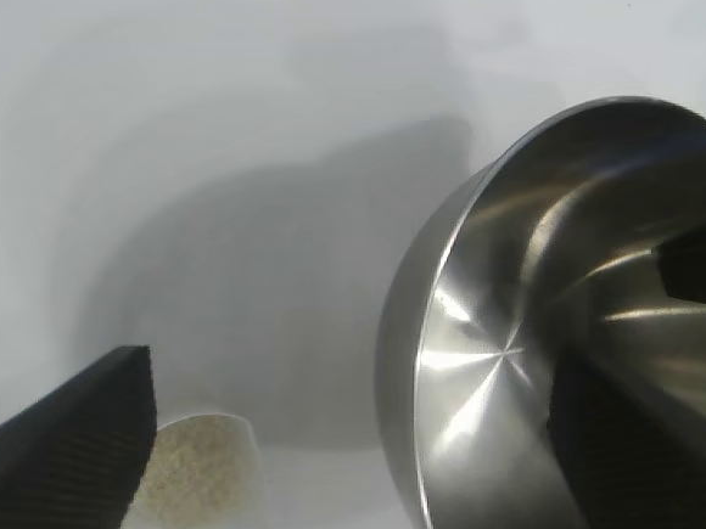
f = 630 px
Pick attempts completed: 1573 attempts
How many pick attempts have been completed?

1573 attempts

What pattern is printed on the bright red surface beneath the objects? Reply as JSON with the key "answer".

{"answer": "The surface is not red; it is white or pale grey, and it has no printed pattern, only shadows."}

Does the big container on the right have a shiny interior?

Yes, its inside is shiny and reflects streaks of light.

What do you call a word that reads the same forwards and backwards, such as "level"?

A palindrome

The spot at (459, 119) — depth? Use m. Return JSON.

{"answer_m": 0.372}

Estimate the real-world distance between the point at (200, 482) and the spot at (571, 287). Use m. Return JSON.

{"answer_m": 0.212}

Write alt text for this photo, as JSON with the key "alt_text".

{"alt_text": "A robot gripper's dark fingers over a pale surface, with a shiny metal bowl on the right and a small container of tan, grainy contents at the lower left."}

